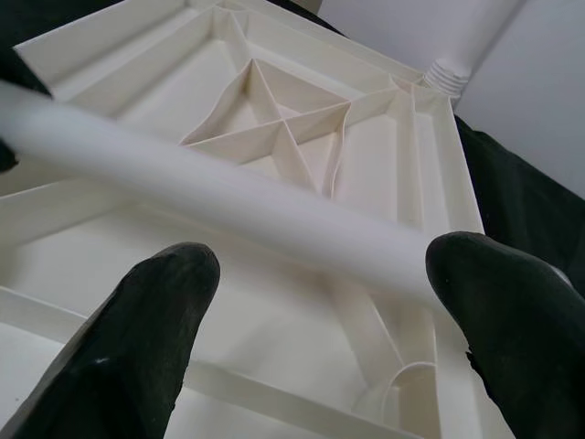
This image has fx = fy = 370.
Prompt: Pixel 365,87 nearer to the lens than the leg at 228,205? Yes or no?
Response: no

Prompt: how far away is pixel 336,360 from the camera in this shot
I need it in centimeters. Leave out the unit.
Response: 17.4

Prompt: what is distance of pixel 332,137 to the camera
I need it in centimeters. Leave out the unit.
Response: 29.3

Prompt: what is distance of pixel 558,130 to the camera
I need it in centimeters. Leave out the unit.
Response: 37.1

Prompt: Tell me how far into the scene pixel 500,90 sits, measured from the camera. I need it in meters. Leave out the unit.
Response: 0.392

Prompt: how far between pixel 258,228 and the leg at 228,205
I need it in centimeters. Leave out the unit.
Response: 1.5

